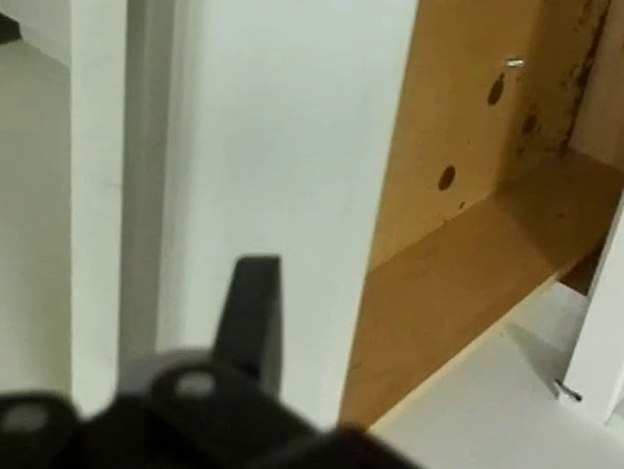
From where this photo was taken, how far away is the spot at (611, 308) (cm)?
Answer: 63.7
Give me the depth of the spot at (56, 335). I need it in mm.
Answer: 713
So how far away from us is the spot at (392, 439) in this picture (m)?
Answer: 0.643
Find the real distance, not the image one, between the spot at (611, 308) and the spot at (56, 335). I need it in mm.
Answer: 397
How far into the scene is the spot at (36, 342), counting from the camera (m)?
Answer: 0.707
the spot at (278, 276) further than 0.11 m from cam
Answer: yes
